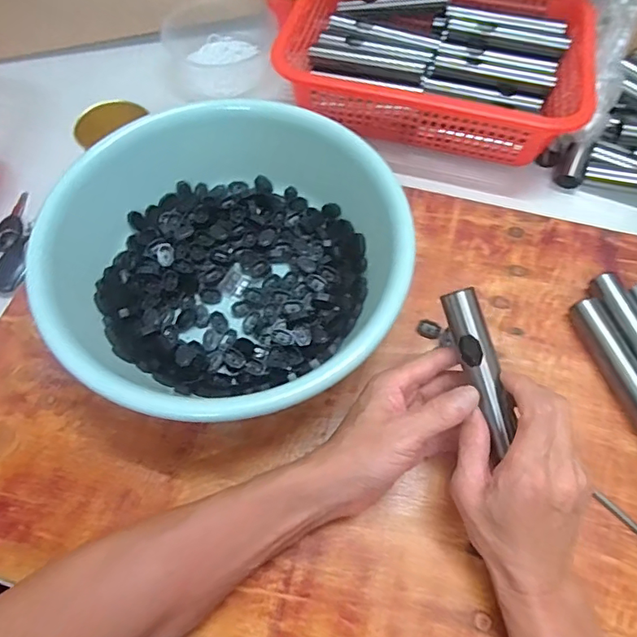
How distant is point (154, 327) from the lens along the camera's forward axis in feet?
1.460

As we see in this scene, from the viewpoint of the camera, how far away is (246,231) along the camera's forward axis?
1.624ft

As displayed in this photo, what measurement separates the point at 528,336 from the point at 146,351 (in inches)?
13.69

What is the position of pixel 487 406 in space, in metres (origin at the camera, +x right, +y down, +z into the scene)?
(0.121, 0.062, 0.360)

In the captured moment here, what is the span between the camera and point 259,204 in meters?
0.513

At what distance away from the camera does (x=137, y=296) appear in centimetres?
45.5

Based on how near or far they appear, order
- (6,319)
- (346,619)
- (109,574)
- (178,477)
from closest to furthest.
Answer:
1. (109,574)
2. (346,619)
3. (178,477)
4. (6,319)

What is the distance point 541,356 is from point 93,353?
38.4 cm

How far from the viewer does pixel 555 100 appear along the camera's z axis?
21.80 inches

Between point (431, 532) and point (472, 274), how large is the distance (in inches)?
9.58

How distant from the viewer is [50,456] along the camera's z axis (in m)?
0.410

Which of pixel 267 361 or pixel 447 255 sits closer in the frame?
pixel 267 361

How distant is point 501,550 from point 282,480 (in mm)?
152

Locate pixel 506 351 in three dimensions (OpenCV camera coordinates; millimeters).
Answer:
(173, 29, 461)

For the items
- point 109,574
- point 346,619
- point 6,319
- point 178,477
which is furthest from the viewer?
point 6,319

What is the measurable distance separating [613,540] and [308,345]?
28.2 centimetres

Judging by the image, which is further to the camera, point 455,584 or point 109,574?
point 455,584

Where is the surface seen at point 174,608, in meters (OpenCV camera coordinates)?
(-0.093, 0.187, 0.326)

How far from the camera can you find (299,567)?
0.379m

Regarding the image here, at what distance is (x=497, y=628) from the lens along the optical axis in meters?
0.364

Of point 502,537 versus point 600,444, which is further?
point 600,444

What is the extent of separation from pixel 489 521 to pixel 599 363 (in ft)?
0.659

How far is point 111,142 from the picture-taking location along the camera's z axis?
17.10 inches
